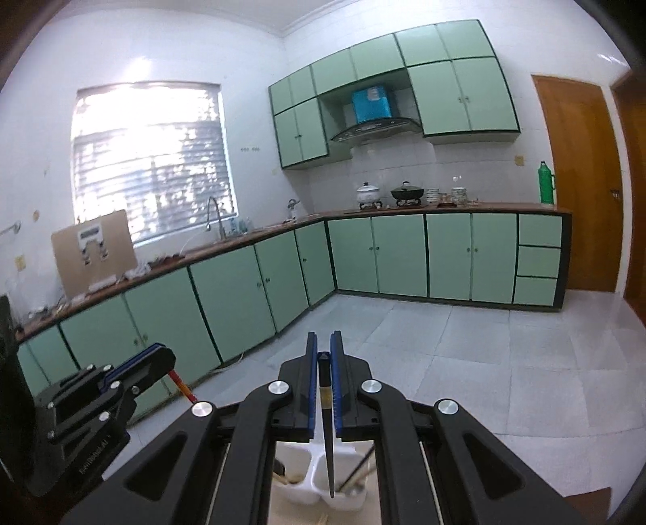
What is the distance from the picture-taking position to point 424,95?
1438mm

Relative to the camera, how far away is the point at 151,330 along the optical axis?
111.4 centimetres

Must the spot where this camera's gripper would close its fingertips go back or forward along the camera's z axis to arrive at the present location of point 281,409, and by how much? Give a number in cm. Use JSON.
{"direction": "back", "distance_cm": 5.9}

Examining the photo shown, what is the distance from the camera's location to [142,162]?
54.13 inches

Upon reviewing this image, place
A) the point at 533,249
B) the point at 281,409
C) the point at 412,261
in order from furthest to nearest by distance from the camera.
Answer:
the point at 412,261
the point at 533,249
the point at 281,409

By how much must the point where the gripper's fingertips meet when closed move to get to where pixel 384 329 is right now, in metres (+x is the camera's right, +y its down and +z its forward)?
(0.443, 0.358, 1.604)

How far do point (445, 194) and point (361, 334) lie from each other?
1294mm

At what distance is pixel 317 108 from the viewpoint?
6.619ft

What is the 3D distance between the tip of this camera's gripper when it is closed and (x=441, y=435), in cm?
8.3

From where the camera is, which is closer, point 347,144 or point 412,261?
point 412,261

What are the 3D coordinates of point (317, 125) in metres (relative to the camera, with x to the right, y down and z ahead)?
(-0.060, -1.448, 2.101)

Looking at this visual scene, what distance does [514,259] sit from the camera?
4.635 feet

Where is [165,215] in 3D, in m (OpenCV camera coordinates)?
(-1.233, -0.464, 1.614)

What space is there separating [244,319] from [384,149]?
81.32 inches

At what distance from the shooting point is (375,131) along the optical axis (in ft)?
6.084

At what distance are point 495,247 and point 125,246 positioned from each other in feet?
8.079

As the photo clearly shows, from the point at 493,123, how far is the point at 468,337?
1542 millimetres

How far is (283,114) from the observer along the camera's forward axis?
2261 millimetres

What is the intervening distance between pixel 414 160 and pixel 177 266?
7.248 feet

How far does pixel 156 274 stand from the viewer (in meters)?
1.139

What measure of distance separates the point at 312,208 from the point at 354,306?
4.639 ft

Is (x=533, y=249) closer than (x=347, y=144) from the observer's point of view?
Yes

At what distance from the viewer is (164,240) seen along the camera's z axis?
1627 millimetres

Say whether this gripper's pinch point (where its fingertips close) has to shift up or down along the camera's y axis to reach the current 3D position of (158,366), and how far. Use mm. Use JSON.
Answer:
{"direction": "down", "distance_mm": 21}

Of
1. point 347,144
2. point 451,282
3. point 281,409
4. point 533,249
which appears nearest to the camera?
point 281,409

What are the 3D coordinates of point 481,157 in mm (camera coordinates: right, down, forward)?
(1425, -1062, 1722)

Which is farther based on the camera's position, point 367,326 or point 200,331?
point 367,326
